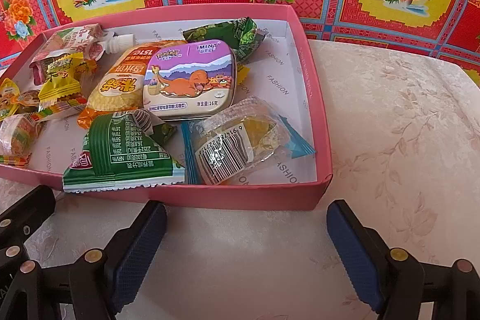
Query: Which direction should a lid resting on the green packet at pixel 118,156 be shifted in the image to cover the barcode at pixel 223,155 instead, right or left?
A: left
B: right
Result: B
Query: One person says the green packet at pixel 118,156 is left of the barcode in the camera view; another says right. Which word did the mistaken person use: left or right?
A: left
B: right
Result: B
